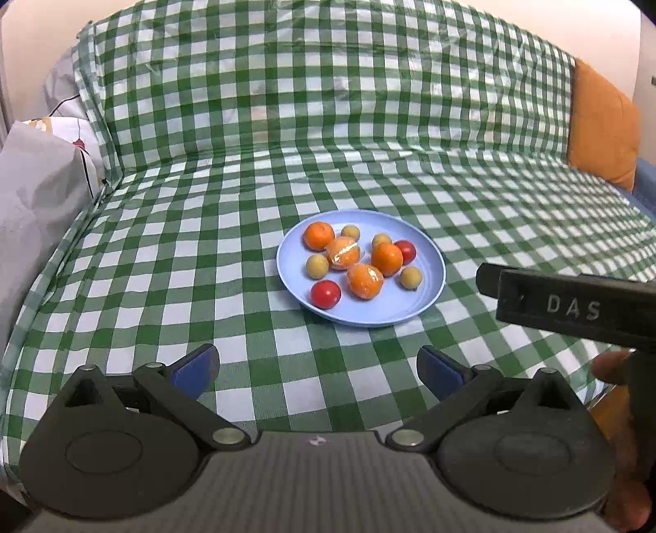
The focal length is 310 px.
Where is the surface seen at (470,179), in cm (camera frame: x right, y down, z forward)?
(32.0, -19.9, 57.0)

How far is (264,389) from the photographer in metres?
0.25

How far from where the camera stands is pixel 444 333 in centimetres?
30.1

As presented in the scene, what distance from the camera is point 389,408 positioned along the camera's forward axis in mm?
241

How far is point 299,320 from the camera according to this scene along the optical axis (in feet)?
1.02

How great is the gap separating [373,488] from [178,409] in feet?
0.17

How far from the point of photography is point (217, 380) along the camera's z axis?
25.6 centimetres

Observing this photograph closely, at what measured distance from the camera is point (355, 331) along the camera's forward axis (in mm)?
301

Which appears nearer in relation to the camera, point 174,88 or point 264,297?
point 264,297

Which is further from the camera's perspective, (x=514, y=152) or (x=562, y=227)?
(x=514, y=152)

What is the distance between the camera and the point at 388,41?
0.54m

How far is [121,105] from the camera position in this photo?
1.544 feet

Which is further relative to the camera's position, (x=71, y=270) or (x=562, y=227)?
(x=562, y=227)

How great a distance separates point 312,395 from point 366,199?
339mm

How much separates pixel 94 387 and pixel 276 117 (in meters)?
0.64

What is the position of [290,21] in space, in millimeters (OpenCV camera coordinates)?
(-64, -532, 475)

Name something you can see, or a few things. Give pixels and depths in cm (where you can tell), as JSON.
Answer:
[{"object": "grey pillow", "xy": [37, 196]}, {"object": "light blue plate", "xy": [429, 254], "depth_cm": 36.6}]

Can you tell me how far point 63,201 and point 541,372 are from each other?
610mm
